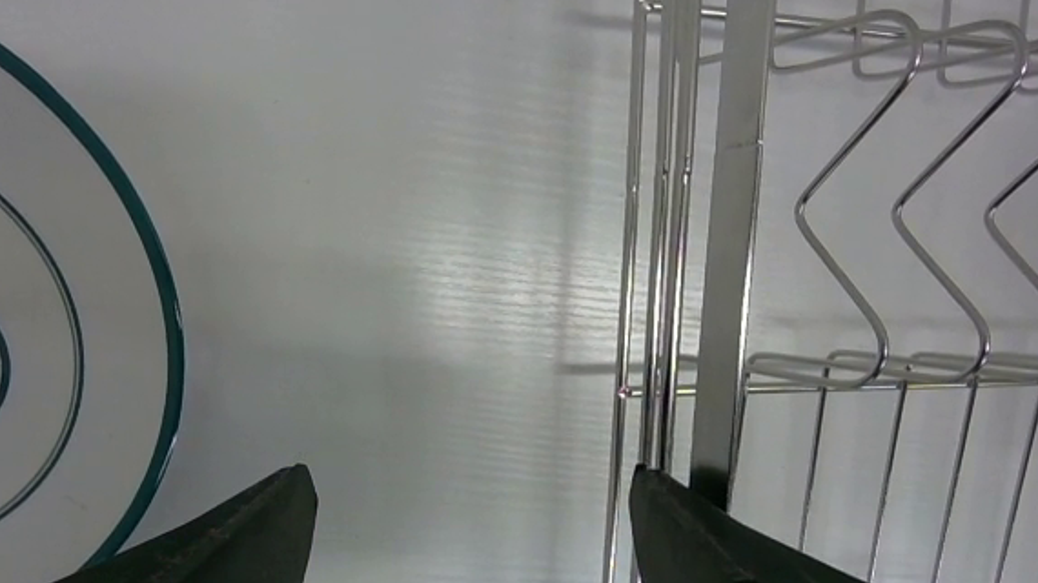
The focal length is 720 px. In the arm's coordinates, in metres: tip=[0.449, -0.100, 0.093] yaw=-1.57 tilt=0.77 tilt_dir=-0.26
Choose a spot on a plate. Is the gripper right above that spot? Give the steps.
Plate: at (46, 325)
Where the gripper would land: (415, 418)
Error right in the picture ≈ -0.103 m
Error up in the picture ≈ 0.031 m
Picture right, in the arm's axes = (cos(yaw), sin(yaw)) = (cos(-1.57), sin(-1.57)) = (0.001, -1.000)
Picture up, in the arm's axes = (-sin(yaw), cos(yaw)) = (1.000, 0.001)
Move = error right × picture right + error up × picture up = -0.103 × (0.001, -1.000) + 0.031 × (1.000, 0.001) = (0.031, 0.103) m
New position = tip + move = (0.449, -0.100) + (0.031, 0.103) = (0.480, 0.003) m
Distance to move = √(0.031² + 0.103²) = 0.108 m
Lined up (within 0.02 m)? 0.108 ≥ 0.02, so no
